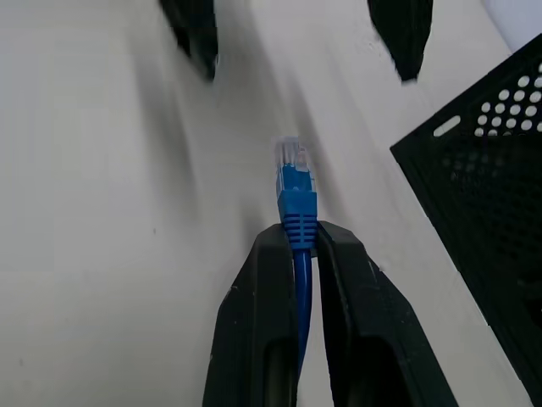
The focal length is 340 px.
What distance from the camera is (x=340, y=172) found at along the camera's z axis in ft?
0.681

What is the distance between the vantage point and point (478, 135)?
19.1cm

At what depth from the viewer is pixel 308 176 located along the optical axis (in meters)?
0.101

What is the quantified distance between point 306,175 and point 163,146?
8.3cm

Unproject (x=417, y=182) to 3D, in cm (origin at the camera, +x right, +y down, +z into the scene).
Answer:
(9.9, -1.4, 21.9)

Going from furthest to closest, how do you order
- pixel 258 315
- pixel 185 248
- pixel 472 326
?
1. pixel 472 326
2. pixel 185 248
3. pixel 258 315

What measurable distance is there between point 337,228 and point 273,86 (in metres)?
0.142

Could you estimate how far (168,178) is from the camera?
15.1cm

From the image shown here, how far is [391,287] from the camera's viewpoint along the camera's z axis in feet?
0.224

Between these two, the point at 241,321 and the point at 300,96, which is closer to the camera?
the point at 241,321

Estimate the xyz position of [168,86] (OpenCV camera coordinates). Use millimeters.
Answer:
(-50, -60, 170)

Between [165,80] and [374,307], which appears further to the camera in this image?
[165,80]

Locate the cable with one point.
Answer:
[295, 204]

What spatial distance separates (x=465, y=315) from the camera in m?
0.209

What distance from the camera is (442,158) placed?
0.206 meters

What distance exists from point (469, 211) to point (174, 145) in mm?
176

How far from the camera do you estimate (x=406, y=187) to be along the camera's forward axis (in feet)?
0.750

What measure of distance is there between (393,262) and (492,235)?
0.061 m
